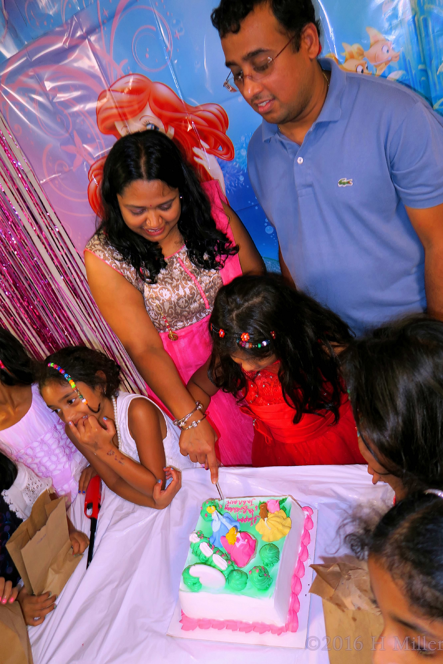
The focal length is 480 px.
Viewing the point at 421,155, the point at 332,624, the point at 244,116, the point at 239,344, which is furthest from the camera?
the point at 244,116

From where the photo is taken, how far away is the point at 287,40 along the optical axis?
1193 mm

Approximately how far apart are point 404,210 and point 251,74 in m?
0.56

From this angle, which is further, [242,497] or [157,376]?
[157,376]

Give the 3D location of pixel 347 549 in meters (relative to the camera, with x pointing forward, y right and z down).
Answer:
(1.10, 0.29, 0.50)

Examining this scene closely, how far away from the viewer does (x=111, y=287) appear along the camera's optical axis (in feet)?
5.53

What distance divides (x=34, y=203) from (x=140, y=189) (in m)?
0.80

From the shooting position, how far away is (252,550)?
43.6 inches

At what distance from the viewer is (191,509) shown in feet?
4.45

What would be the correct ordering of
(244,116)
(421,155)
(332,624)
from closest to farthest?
(332,624) → (421,155) → (244,116)

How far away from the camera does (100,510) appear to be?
148 centimetres

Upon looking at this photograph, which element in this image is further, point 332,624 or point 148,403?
point 148,403

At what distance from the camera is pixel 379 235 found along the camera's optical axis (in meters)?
1.38

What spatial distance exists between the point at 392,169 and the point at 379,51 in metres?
0.52

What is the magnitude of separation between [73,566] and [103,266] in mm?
937

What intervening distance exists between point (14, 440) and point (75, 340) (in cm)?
68

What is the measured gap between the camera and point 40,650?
116 cm

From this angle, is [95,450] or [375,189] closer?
[375,189]

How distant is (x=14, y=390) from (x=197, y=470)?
84 cm

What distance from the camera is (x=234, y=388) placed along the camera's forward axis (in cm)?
170

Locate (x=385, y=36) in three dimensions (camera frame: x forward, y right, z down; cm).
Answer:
(149, 51, -92)

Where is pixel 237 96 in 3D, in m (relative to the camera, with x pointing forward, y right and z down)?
(1.70, 0.06, -0.84)

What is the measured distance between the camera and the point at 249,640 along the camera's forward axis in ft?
3.27
